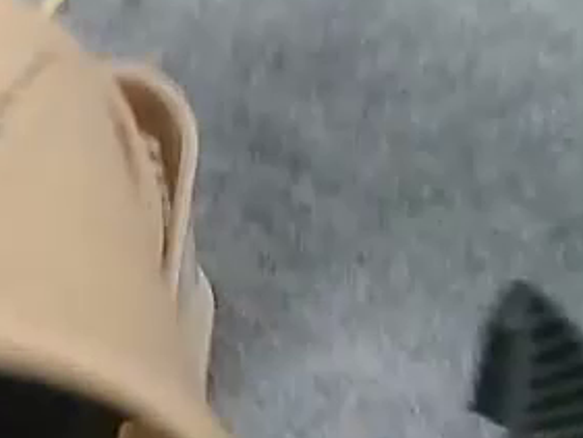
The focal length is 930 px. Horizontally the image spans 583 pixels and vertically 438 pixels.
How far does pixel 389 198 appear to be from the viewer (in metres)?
0.35

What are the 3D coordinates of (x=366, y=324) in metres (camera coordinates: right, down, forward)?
(0.026, 0.037, 0.335)

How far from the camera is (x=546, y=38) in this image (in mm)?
369

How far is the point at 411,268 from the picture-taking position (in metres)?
0.34

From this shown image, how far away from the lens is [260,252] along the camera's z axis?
0.34 m

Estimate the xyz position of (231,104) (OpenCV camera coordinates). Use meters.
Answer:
(-0.023, -0.044, 0.359)

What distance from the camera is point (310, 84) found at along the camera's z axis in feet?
1.19

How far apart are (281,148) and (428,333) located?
0.09 m

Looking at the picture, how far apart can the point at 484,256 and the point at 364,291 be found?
0.04m

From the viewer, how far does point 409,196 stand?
0.35 m

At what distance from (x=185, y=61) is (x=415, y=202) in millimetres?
105

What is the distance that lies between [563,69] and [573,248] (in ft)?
0.23

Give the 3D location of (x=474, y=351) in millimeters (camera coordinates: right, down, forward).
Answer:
(63, 46, 333)

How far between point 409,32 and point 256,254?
0.11m

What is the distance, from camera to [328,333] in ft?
1.09

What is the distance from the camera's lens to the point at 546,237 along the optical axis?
34.6cm

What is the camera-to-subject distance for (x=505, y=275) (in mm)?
342
